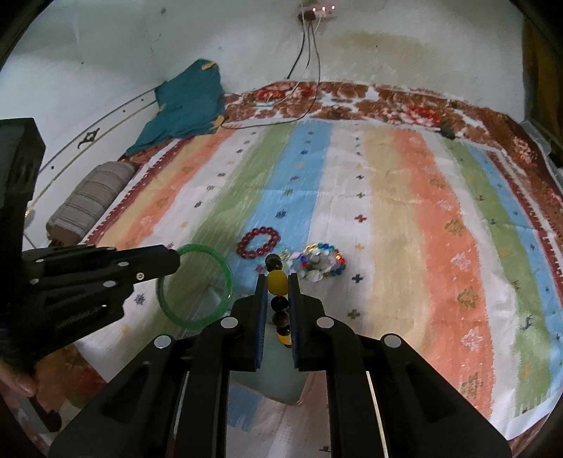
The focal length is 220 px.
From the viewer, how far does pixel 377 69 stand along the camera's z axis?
2.309 feet

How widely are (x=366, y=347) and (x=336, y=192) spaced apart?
37.4 cm

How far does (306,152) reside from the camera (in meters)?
0.539

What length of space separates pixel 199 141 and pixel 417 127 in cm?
79.0

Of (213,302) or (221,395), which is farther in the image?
(213,302)

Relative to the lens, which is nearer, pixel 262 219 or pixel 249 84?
pixel 262 219

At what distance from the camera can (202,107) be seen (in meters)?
0.802

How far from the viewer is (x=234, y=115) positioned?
0.834m

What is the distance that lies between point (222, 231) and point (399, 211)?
32.8 centimetres

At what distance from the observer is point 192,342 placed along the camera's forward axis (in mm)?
67

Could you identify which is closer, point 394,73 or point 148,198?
point 148,198

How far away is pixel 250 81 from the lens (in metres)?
0.916

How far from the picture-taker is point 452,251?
281 millimetres

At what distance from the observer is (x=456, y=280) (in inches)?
9.73

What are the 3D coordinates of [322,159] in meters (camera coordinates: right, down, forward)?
(0.102, -0.173, 0.504)

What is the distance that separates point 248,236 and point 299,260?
0.332 ft

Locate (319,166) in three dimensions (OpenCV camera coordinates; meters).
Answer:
(0.090, -0.149, 0.486)

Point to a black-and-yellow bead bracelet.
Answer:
[276, 282]
